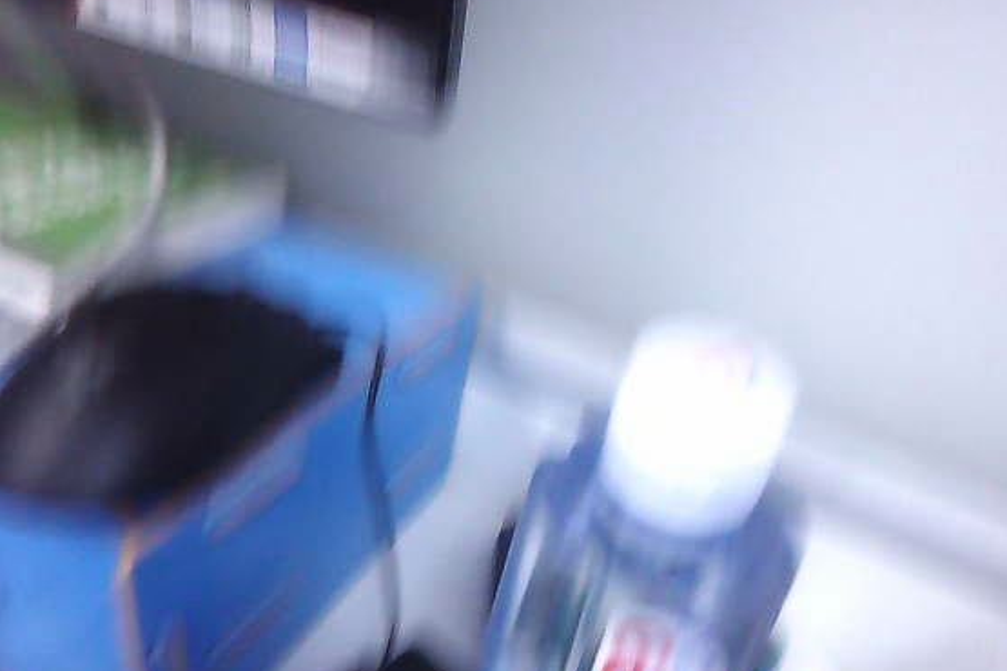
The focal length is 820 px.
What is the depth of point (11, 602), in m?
0.271
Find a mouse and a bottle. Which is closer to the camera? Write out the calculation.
Mouse: pixel (142, 388), depth ~ 24.4 cm
Bottle: pixel (639, 606), depth ~ 15.6 cm
Compare the depths: 15.6 < 24.4
Answer: bottle
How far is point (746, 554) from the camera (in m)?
0.158
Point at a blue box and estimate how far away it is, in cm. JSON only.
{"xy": [269, 552], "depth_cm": 28.9}
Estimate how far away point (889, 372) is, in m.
0.349
